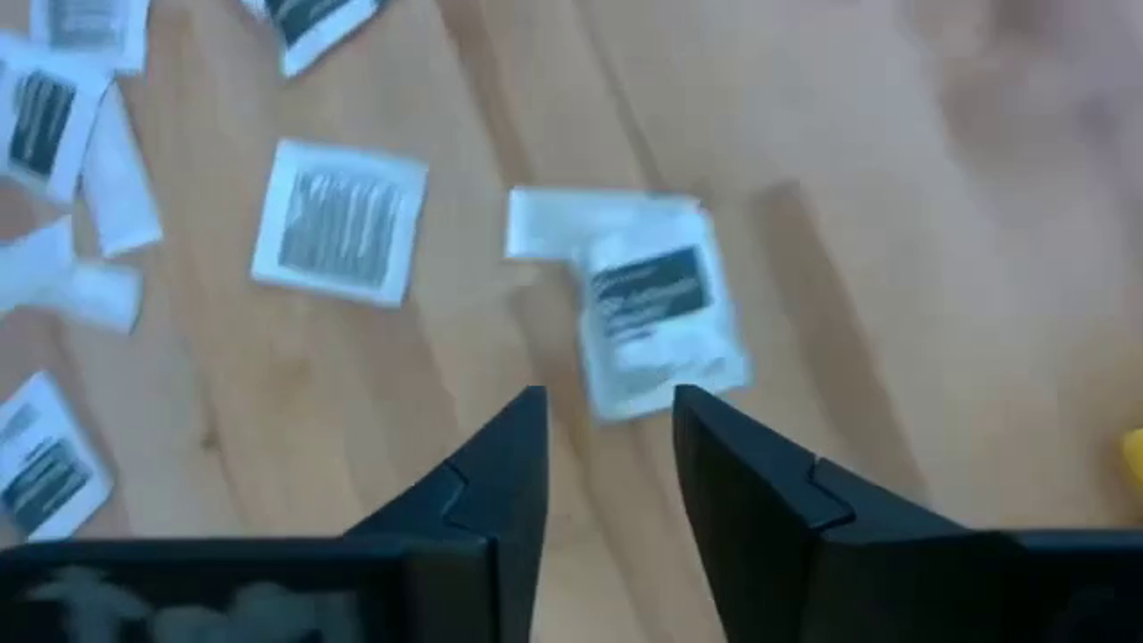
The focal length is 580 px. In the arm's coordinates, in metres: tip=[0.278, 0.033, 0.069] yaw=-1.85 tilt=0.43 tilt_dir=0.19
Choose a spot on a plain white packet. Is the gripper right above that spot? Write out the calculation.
Plain white packet: pixel (84, 34)
Where the gripper would land: (652, 380)
Offset right in the picture ≈ -0.210 m
Offset up in the picture ≈ 0.126 m
Picture right, in the arm's axes = (cos(yaw), sin(yaw)) = (cos(-1.85), sin(-1.85)) = (-0.276, -0.961)
Picture up, in the arm's axes = (-sin(yaw), cos(yaw)) = (0.961, -0.276)
Move = offset right × picture right + offset up × picture up = -0.210 × (-0.276, -0.961) + 0.126 × (0.961, -0.276) = (0.179, 0.167) m
Target = tip + move = (0.278, 0.033) + (0.179, 0.167) = (0.457, 0.200) m
Length of the move = √(0.179² + 0.167²) = 0.245 m
Lined up (within 0.02 m)? 0.245 ≥ 0.02, so no
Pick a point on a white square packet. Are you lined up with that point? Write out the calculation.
White square packet: pixel (343, 193)
Where the gripper would land: (652, 380)
Offset right in the picture ≈ -0.106 m
Offset up in the picture ≈ 0.063 m
Picture right, in the arm's axes = (cos(yaw), sin(yaw)) = (cos(-1.85), sin(-1.85)) = (-0.276, -0.961)
Picture up, in the arm's axes = (-sin(yaw), cos(yaw)) = (0.961, -0.276)
Move = offset right × picture right + offset up × picture up = -0.106 × (-0.276, -0.961) + 0.063 × (0.961, -0.276) = (0.090, 0.084) m
Target = tip + move = (0.278, 0.033) + (0.090, 0.084) = (0.368, 0.117) m
Length of the move = √(0.090² + 0.084²) = 0.123 m
Lined up (within 0.02 m)? 0.123 ≥ 0.02, so no
